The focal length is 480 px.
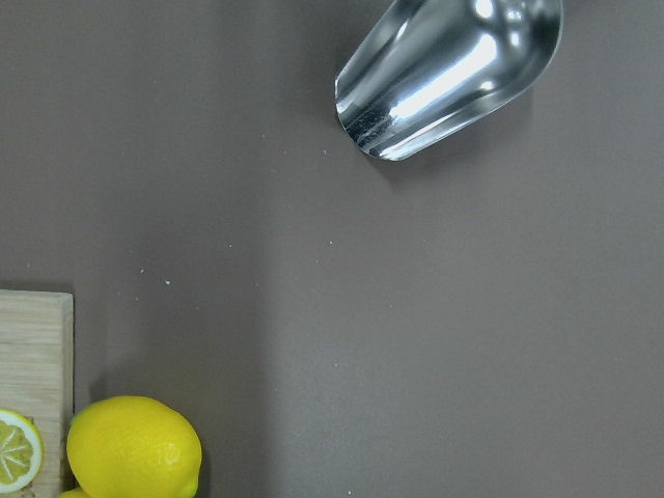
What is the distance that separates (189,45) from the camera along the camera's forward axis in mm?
334

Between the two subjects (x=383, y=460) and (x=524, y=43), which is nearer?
(x=524, y=43)

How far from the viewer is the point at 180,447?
30.3 centimetres

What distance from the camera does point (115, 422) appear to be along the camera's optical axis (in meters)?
0.300

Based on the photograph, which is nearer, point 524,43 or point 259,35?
point 524,43

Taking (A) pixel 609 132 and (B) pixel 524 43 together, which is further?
(A) pixel 609 132

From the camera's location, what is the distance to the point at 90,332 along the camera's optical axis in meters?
0.345

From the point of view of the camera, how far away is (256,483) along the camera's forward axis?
0.350m

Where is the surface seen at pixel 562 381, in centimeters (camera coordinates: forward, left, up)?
(34.4, -16.5, -9.6)

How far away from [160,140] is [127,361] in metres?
0.160

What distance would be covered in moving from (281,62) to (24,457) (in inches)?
12.63

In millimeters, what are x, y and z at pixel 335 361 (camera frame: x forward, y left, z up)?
(344, -2, -82)

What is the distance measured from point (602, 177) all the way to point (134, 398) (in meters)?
0.356

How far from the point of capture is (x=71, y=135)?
0.337 meters

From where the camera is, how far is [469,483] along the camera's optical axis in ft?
1.143

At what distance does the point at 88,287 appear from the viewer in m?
0.343

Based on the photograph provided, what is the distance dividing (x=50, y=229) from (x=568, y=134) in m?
0.371

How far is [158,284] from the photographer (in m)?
0.343

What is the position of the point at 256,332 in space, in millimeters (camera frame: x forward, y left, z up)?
(344, 55, -61)

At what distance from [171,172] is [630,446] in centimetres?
38.4

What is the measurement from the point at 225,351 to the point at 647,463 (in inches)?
12.47
